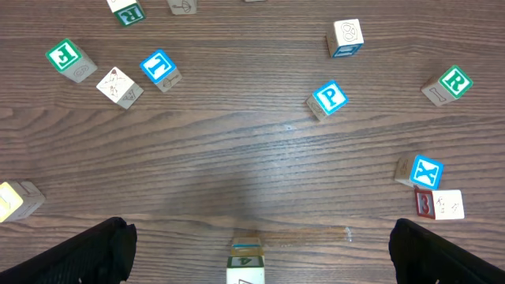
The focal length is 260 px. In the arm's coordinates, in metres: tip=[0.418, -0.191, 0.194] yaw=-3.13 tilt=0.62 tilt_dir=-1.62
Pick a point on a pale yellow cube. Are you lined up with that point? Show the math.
Pale yellow cube: at (16, 199)
Where the gripper would land, going straight down: (244, 200)
Gap right in the image ~ -0.229 m
Gap up in the image ~ 0.001 m
Image right, in the arm's axes = (cos(yaw), sin(yaw)) = (cos(-3.13), sin(-3.13)) = (-1.000, -0.012)
Image up, in the arm's axes = (-sin(yaw), cos(yaw)) = (0.012, -1.000)
Move = gap right * image right + gap up * image up = -0.229 * (-1.000, -0.012) + 0.001 * (0.012, -1.000) = (0.229, 0.002) m
Goal = tip + move = (0.418, -0.191) + (0.229, 0.002) = (0.647, -0.189) m
Distance to move = sqrt(0.229**2 + 0.002**2) = 0.229 m
Lined up (within 0.02 m)? 0.229 >= 0.02, so no
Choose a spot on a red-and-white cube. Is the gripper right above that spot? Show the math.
Red-and-white cube: at (441, 204)
Where the gripper would land, going straight down: (244, 200)
Gap right in the image ~ 0.206 m
Gap up in the image ~ -0.001 m
Image right, in the arm's axes = (cos(yaw), sin(yaw)) = (cos(-3.13), sin(-3.13)) = (-1.000, -0.012)
Image up, in the arm's axes = (-sin(yaw), cos(yaw)) = (0.012, -1.000)
Move = gap right * image right + gap up * image up = 0.206 * (-1.000, -0.012) + (-0.001) * (0.012, -1.000) = (-0.206, -0.001) m
Goal = tip + move = (0.418, -0.191) + (-0.206, -0.001) = (0.212, -0.192) m
Distance to move = sqrt((-0.206)**2 + (-0.001)**2) = 0.206 m
Lined up (within 0.02 m)? 0.206 >= 0.02, so no
